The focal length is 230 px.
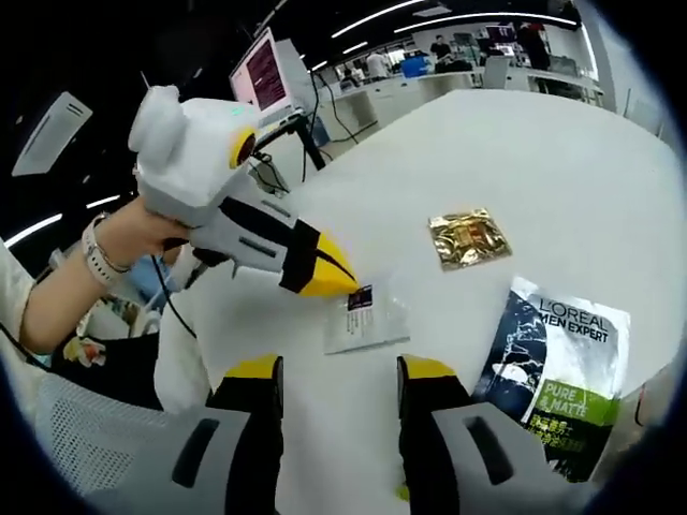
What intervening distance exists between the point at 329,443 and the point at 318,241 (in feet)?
0.492

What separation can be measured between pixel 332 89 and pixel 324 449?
12.205 ft

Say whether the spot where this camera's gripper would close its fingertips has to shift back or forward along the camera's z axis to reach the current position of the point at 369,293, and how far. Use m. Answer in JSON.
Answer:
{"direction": "forward", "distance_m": 0.055}

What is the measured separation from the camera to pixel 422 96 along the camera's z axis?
1.780m

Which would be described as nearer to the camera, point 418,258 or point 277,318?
point 418,258

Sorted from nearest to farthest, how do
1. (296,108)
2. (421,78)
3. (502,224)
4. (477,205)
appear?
(502,224), (477,205), (296,108), (421,78)

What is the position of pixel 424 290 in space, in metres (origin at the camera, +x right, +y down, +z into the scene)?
(0.063, 0.024, 0.162)

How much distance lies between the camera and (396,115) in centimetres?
219.7

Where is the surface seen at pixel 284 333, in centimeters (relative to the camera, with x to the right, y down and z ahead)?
(-4.9, 6.6, 18.9)

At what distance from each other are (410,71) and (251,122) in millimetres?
2647

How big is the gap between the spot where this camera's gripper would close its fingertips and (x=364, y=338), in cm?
2.9

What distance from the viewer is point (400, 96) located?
1.947 meters

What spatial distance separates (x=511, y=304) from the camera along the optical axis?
11.8 cm

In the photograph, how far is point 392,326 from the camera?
0.502 ft

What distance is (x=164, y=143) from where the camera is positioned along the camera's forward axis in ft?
0.249

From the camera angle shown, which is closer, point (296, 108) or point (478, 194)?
point (478, 194)

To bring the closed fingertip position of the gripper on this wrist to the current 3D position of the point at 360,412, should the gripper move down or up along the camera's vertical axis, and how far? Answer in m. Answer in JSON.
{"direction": "down", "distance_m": 0.040}

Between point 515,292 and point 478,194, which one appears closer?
point 515,292

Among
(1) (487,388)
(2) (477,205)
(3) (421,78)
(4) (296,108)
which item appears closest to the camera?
(1) (487,388)

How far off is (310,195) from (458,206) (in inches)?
9.60

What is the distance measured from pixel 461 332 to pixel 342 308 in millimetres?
94

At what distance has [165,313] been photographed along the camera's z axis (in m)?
0.421

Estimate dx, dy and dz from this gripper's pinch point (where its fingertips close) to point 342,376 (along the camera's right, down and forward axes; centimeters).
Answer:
(-1.0, 2.5, 1.3)

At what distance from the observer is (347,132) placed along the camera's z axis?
3.141 m

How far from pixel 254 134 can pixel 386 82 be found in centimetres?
268.7

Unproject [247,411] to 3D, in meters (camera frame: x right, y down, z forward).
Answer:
(-0.033, 0.054, 0.063)

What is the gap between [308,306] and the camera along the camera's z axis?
0.200 m
